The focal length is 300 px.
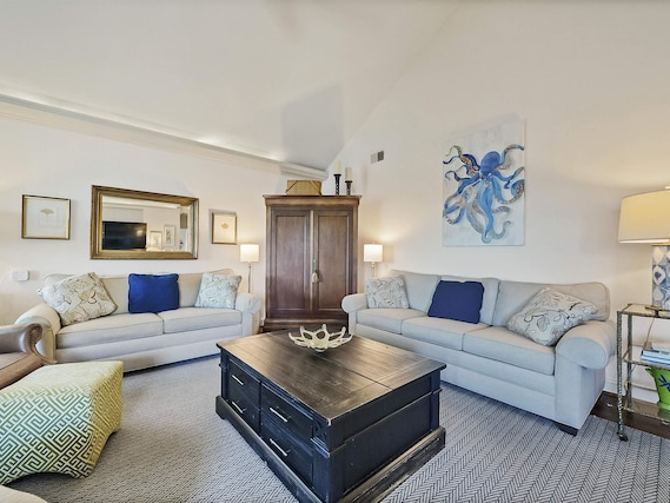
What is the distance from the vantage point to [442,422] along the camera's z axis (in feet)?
6.78

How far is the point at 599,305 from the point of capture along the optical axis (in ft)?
7.98

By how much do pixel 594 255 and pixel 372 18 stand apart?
3.21m

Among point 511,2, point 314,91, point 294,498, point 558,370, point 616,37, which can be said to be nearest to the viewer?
point 294,498

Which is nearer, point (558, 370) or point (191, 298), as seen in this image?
point (558, 370)

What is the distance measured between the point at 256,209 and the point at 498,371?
376 centimetres

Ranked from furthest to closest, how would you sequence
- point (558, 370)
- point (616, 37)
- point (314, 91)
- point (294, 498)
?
point (314, 91) → point (616, 37) → point (558, 370) → point (294, 498)

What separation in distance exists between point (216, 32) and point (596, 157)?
3.63 m

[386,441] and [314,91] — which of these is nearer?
[386,441]

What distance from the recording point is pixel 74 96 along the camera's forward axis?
9.77 ft

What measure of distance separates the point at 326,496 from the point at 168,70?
3794mm

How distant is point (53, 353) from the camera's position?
2.30 meters

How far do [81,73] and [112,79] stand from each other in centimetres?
24

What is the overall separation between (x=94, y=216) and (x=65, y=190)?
1.18 ft

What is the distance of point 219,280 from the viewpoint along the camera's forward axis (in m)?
3.51

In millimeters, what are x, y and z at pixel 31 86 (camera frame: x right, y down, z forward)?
(-2907, -1575, 2782)

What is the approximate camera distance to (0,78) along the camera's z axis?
8.70 ft

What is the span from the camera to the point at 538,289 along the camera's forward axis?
108 inches

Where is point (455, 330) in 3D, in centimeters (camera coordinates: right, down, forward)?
(101, 67, 256)

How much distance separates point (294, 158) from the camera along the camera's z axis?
16.0 feet

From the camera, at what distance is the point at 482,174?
10.9 feet

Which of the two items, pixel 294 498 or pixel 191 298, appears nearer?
pixel 294 498

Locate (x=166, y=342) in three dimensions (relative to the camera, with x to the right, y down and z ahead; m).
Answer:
(-1.63, 0.88, 2.85)
